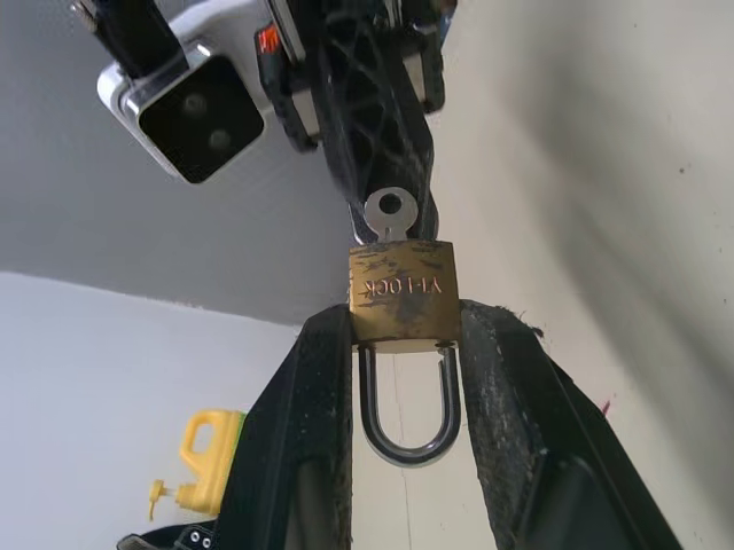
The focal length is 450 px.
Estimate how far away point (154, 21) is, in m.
0.141
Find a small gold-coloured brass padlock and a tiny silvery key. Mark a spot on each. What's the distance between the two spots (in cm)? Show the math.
Small gold-coloured brass padlock: pixel (401, 289), depth ≈ 9.6 cm
Tiny silvery key: pixel (392, 215), depth ≈ 11.5 cm
Gap in the image plane ≈ 1.8 cm
Depth gap = 11.5 - 9.6 = 1.9 cm
Distance = √(gap in the image plane² + depth gap²) = √(1.8² + 1.9²) = 2.6 cm
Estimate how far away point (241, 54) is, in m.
0.162
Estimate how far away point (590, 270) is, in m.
0.198
